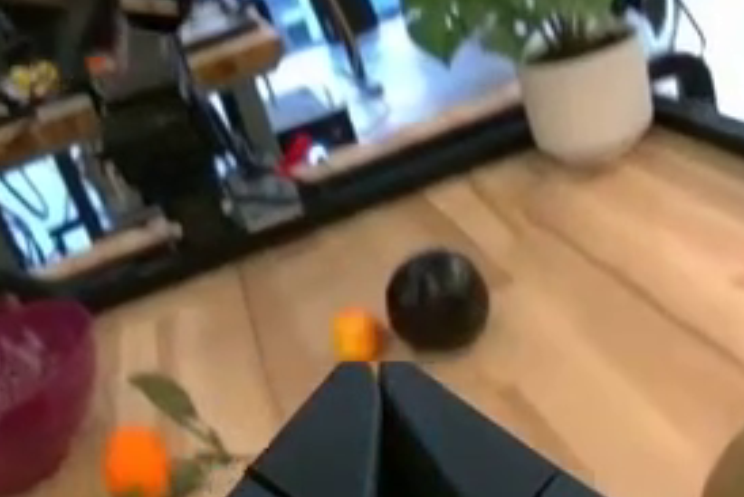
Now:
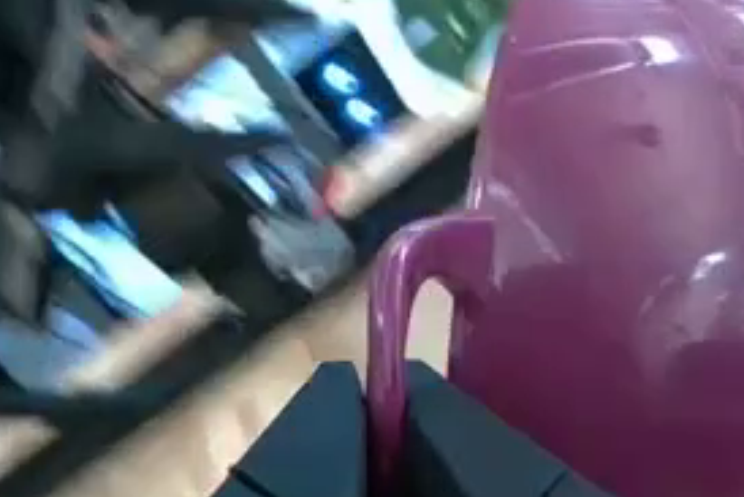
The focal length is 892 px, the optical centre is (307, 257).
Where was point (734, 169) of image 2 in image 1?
out of view
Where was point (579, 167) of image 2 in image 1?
out of view
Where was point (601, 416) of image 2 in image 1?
out of view
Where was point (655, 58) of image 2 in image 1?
out of view
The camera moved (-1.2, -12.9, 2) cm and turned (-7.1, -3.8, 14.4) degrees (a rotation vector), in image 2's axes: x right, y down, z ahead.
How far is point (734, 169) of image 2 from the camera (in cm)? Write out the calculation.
Match in image 1: out of view, so can't triangulate
Depth ≈ 10.0 cm
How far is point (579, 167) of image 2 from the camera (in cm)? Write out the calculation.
Match in image 1: out of view, so can't triangulate
Depth ≈ 10.5 cm
